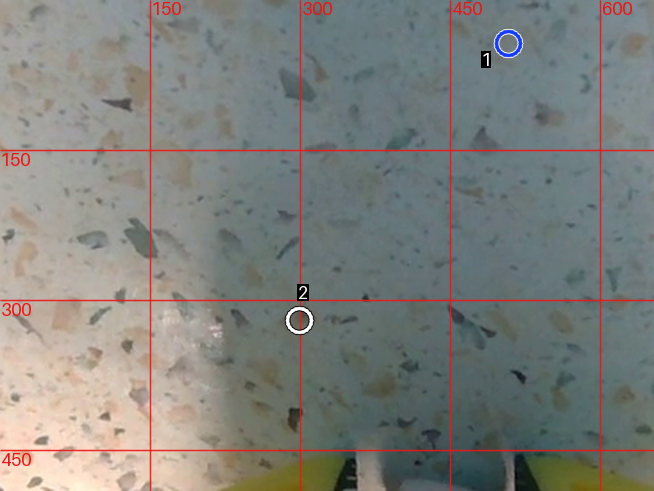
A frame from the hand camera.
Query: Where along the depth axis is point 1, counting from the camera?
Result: about 7.1 cm
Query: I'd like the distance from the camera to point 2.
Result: about 8.7 cm
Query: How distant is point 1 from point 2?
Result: about 4.1 cm
